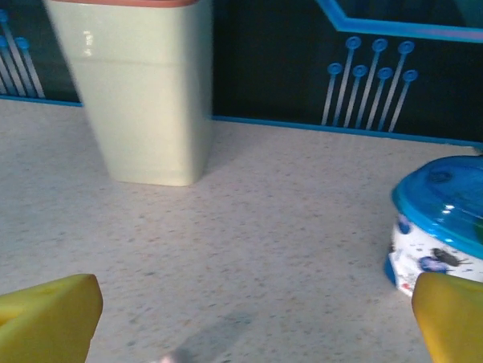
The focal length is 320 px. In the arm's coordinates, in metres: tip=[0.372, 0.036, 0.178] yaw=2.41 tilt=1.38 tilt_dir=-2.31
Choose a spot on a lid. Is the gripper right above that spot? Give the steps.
Lid: pixel (454, 197)
Going straight down, the gripper lands: below the picture
Gap right in the picture ≈ 0.149 m
Gap up in the picture ≈ 0.117 m
Picture right, in the arm's axes = (cos(yaw), sin(yaw)) = (cos(2.41), sin(2.41)) = (-0.744, 0.668)
Picture up, in the arm's axes = (-sin(yaw), cos(yaw)) = (-0.668, -0.744)
Move = gap right * picture right + gap up * picture up = 0.149 * (-0.744, 0.668) + 0.117 * (-0.668, -0.744) = (-0.189, 0.012) m
Target = tip + move = (0.372, 0.036) + (-0.189, 0.012) = (0.183, 0.048) m
Distance to move = sqrt((-0.189)^2 + 0.012^2) = 0.189 m
Lined up (within 0.02 m)? 0.189 >= 0.02, so no
